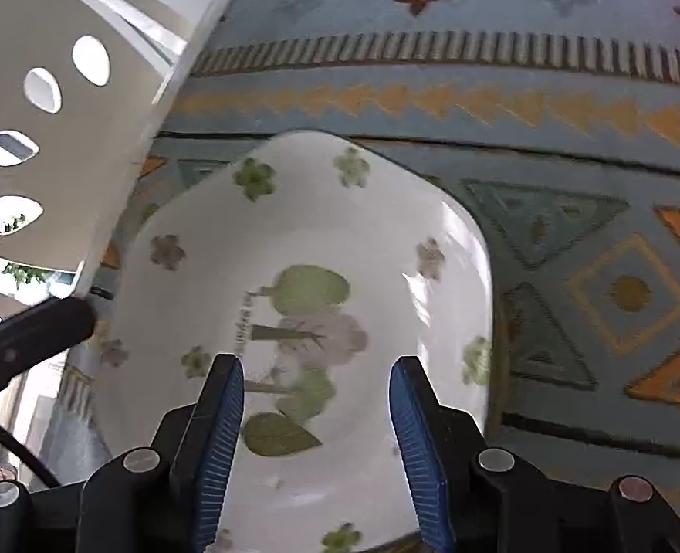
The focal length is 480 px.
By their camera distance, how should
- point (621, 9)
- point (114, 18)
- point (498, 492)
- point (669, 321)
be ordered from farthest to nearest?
point (114, 18) > point (621, 9) > point (669, 321) > point (498, 492)

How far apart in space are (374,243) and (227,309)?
82 mm

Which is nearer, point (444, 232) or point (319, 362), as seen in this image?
point (444, 232)

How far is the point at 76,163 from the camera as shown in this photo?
0.404 meters

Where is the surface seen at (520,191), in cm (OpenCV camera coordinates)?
(9.0, -4.1, 22.2)

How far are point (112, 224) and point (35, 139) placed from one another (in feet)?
0.498

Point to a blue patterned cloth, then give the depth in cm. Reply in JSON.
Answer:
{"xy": [653, 304], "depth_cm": 18.0}

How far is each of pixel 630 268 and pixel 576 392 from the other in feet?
0.203

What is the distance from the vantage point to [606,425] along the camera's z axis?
0.569ft

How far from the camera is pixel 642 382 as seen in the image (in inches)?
6.80

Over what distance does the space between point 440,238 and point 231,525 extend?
14.6 cm

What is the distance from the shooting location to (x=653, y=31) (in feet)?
0.706

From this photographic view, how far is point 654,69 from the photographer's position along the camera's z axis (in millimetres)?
209

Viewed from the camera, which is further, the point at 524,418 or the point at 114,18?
the point at 114,18

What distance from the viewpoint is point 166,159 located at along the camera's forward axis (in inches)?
12.92

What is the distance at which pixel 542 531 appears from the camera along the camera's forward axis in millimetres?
62

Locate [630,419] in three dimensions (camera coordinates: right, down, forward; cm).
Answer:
(12.4, 6.2, 17.0)

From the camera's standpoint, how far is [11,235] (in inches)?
14.45
